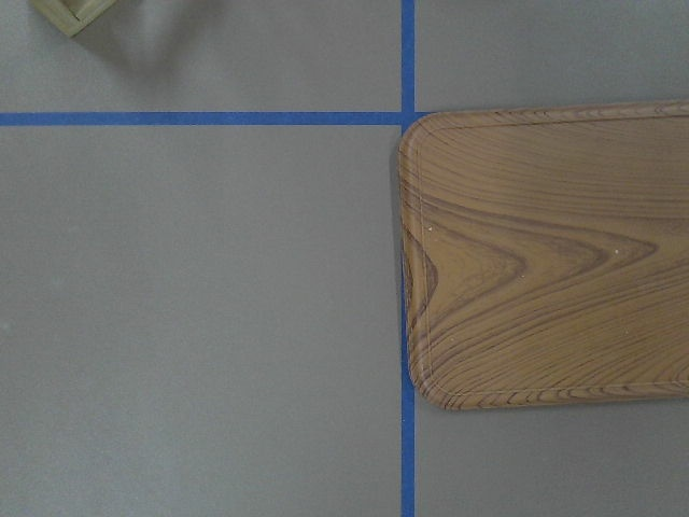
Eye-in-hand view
The camera sees the point at 577,452 at a depth of thirty-six centimetres.
From the look of it, the point at 433,283 is thirty-five centimetres from the camera.
The camera sees the point at 278,78 at a depth of thirty-seven centimetres.
In camera coordinates, the point at 465,301 has a depth of thirty-five centimetres.
The camera sees the point at 142,259 at a depth of thirty-six centimetres.
The camera sees the point at 71,488 at a depth of thirty-six centimetres.
From the viewpoint of this photo, the point at 674,495 is thirty-six centimetres away.
